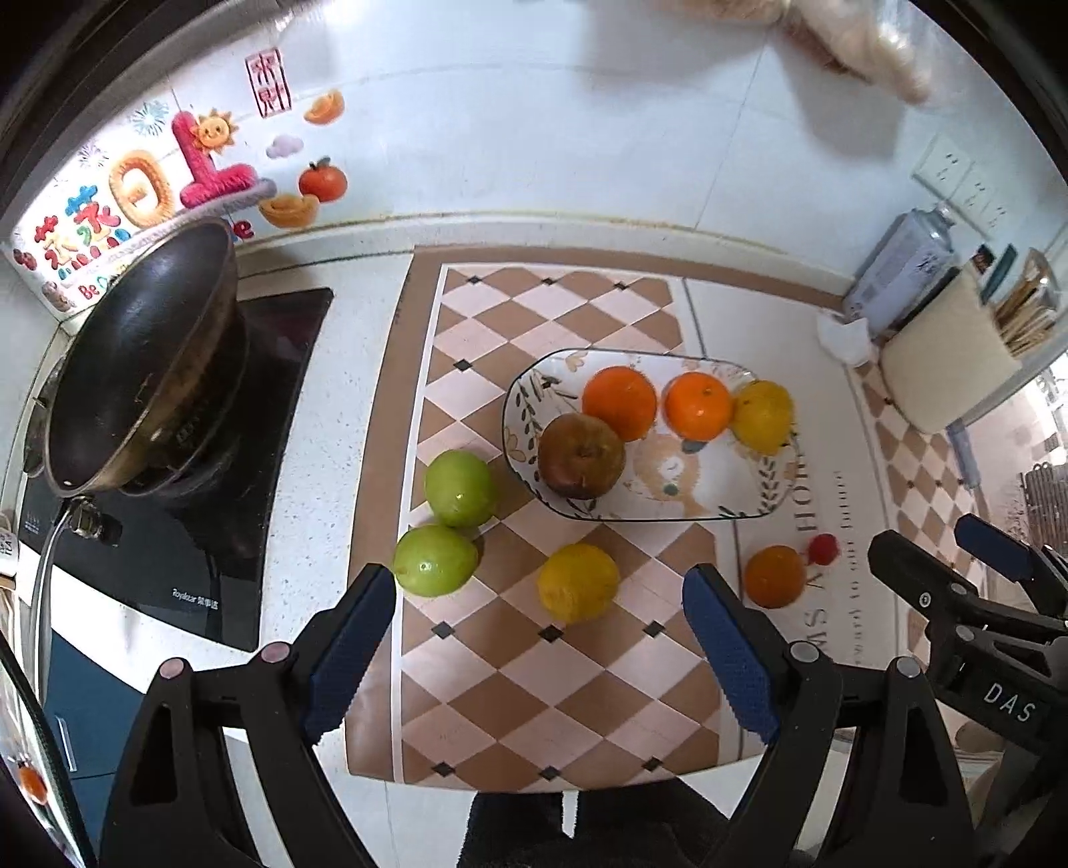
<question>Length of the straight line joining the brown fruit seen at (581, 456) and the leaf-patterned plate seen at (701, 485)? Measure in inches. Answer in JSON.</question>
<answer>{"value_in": 5.1}</answer>
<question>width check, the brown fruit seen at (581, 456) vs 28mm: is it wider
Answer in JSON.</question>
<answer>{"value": true}</answer>
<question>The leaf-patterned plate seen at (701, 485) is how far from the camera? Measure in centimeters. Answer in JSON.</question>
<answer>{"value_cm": 33.8}</answer>
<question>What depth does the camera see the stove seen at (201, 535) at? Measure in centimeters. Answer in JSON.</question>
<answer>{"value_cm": 29.5}</answer>
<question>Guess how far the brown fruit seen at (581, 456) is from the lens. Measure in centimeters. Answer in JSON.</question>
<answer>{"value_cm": 28.1}</answer>
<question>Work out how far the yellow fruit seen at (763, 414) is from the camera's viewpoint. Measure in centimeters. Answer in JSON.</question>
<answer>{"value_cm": 31.0}</answer>
